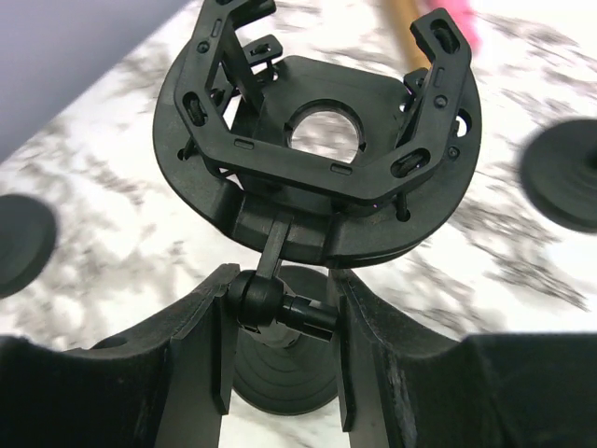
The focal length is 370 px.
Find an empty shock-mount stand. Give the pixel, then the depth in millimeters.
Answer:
(322, 140), 367 millimeters

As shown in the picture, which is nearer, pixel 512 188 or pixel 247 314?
pixel 247 314

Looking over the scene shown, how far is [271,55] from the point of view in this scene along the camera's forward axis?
0.15m

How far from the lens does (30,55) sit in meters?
0.42

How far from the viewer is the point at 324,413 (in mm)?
268

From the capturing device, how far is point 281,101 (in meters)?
0.15

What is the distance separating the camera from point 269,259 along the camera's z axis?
11.8 centimetres

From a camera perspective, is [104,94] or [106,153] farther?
[104,94]

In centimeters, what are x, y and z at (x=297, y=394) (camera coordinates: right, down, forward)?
(-0.3, 12.3, 26.6)

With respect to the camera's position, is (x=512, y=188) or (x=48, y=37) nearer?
(x=512, y=188)

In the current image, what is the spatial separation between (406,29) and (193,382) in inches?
16.05

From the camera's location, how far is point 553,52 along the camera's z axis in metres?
0.38

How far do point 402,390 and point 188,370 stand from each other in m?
0.04

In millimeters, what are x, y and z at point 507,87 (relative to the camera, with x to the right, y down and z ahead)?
(208, -139, 364)

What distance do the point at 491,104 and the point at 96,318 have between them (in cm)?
42.3

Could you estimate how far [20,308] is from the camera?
0.34 m

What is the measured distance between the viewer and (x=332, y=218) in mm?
118

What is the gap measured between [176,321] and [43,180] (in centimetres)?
40.5
